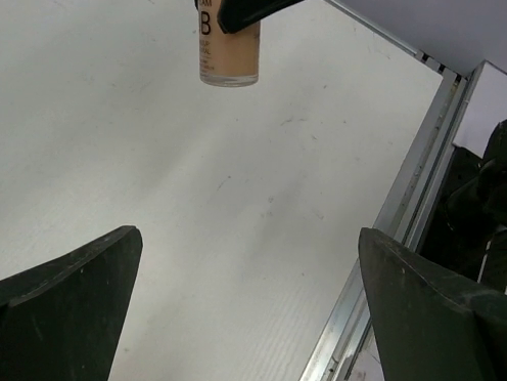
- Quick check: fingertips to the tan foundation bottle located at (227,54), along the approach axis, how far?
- The forward distance from the fingertips along the approach axis to the tan foundation bottle located at (227,54) is 118 mm.
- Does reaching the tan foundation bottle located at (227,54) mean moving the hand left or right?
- To line up with the tan foundation bottle located at (227,54), the gripper must shift left.
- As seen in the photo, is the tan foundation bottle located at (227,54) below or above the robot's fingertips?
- In the photo, the tan foundation bottle located at (227,54) is above the robot's fingertips.
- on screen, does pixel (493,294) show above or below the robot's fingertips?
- In the camera image, pixel (493,294) is below the robot's fingertips.
